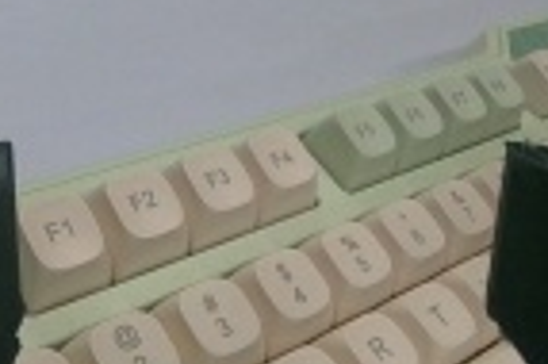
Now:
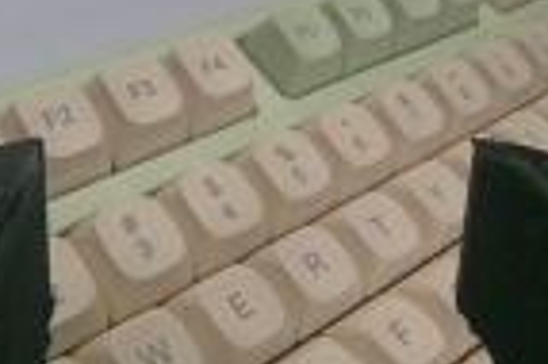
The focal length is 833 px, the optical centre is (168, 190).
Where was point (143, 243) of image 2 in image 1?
[222, 321]
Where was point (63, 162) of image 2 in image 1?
[147, 243]
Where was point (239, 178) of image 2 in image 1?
[308, 264]
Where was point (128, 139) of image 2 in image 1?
[204, 224]
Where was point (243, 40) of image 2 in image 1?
[304, 135]
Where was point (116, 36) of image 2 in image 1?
[177, 126]
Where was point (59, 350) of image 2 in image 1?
out of view
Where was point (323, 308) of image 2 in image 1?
out of view
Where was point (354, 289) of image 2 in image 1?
out of view
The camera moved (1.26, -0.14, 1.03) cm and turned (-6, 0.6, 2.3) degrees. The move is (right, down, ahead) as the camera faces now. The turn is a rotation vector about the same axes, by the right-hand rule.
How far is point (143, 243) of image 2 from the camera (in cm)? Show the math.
Same point in image 1: (222, 321)
Lens distortion: small
With the camera's turn undone = (222, 321) rotated by (6, -0.6, -2.3) degrees = (216, 231)
Disparity in x = 216 - 143 = 73 px
Pixels from centre = 216 - 168 = 48 px
Depth = (focal length · move right - pixels from centre · move ahead) / disparity = (833 · 1.26 - 48 · 1.03) / 73 = (1049.58 - 49.44) / 73 = 1000.14 / 73 = 13.7 cm
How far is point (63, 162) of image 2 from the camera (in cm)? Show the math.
Same point in image 1: (147, 243)
Lens distortion: small
With the camera's turn undone = (147, 243) rotated by (6, -0.6, -2.3) degrees = (139, 157)
Disparity in x = 139 - 63 = 76 px
Pixels from centre = 139 - 168 = -29 px
Depth = (focal length · move right - pixels from centre · move ahead) / disparity = (833 · 1.26 - (-29) · 1.03) / 76 = (1049.58 - (-29.87)) / 76 = 1079.45 / 76 = 14.2 cm
